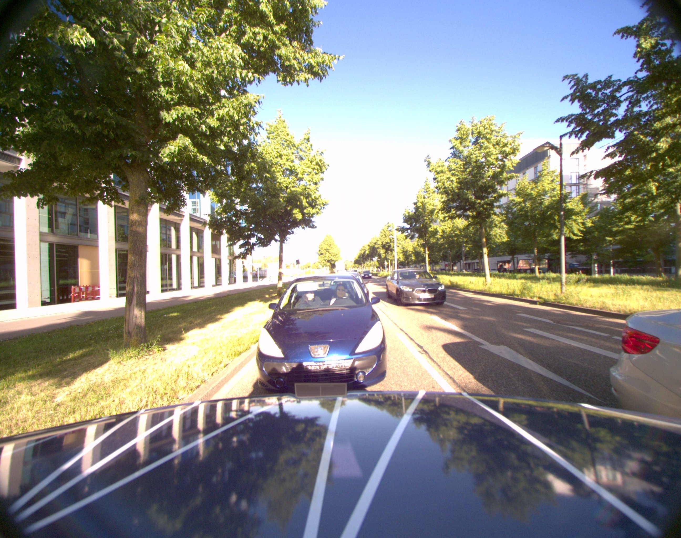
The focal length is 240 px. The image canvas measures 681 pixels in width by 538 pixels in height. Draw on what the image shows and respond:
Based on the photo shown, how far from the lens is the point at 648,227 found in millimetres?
23102

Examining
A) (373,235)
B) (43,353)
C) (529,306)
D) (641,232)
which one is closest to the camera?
(43,353)

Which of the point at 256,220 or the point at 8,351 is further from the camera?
the point at 256,220

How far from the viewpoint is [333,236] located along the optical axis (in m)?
54.3

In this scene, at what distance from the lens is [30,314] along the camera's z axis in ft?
33.0

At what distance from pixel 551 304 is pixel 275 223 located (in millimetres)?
13683

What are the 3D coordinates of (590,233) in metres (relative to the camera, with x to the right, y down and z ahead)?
(33.35, -5.16, 32.07)

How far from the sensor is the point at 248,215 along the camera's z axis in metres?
11.4

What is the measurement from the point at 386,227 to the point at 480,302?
34.2 metres

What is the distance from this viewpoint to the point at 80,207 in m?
5.21

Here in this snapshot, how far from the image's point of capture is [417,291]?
934cm

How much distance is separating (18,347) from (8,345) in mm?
459

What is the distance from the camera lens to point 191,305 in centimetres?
1293

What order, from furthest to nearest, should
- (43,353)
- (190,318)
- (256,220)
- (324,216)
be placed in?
(324,216) > (256,220) > (190,318) > (43,353)

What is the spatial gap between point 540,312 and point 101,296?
24171 millimetres

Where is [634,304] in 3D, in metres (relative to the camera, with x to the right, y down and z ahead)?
(9.40, 1.04, 7.69)

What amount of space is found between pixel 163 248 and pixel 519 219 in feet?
112

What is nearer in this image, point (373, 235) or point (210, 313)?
point (210, 313)

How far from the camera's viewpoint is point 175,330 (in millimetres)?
6985

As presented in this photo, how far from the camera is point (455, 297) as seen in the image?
12.5 meters

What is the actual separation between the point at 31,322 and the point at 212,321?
6.75 metres

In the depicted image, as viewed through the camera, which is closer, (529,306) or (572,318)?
(572,318)

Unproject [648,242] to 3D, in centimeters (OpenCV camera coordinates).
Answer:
(2958, -278, 2304)
